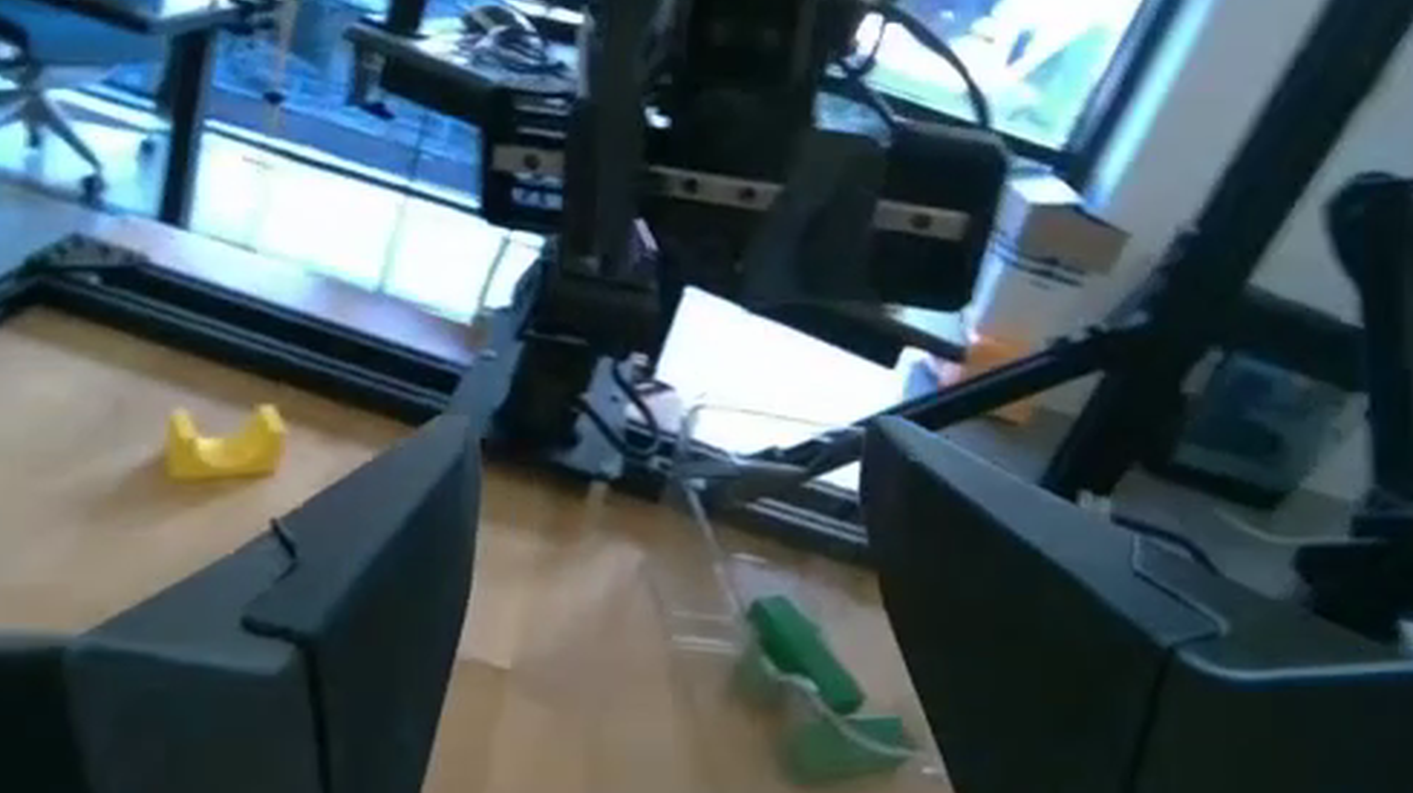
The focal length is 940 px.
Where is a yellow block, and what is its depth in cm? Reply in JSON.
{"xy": [197, 457], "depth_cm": 53.6}
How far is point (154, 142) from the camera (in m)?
3.144
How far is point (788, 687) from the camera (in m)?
0.510
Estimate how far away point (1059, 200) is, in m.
2.920
